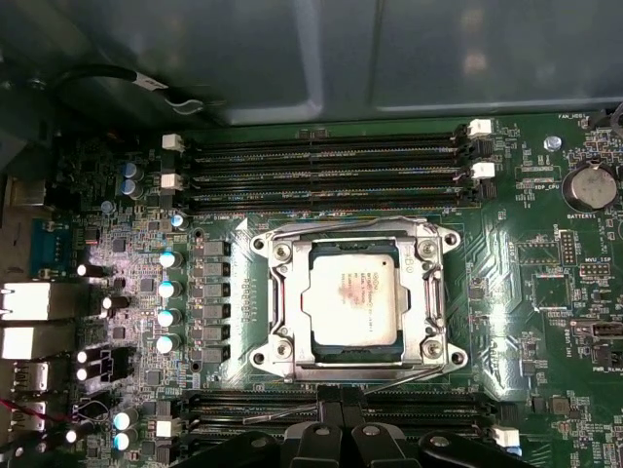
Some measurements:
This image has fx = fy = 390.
Q1. How long would a straight line from point column 604, row 278 to the covered cpu @ column 354, row 296 be, in cm?
A1. Approx. 11.8 centimeters

Q2. Estimate the distance that separates point column 296, row 193 and point column 443, row 351. Give it in cm.
A2. Approx. 10.3 centimeters

Q3. Tell me how far into the scene the covered cpu @ column 354, row 296 sits, measured from the camera. Give it in cm.
A3. Approx. 18.0 centimeters

Q4. please estimate depth for point column 204, row 90
Give it in cm.
A4. Approx. 17.8 centimeters

Q5. Depth estimate for point column 604, row 278, please. Give it in cm.
A5. Approx. 17.9 centimeters

Q6. What is the distance between the camera and point column 188, row 24, in cm?
A6. Approx. 13.4 centimeters

Q7. Let me check the distance from point column 188, row 24 to point column 615, row 293. Give it in cm.
A7. Approx. 21.5 centimeters

Q8. Could you estimate how far point column 296, row 193 is from the camera, in cm?
A8. Approx. 19.6 centimeters

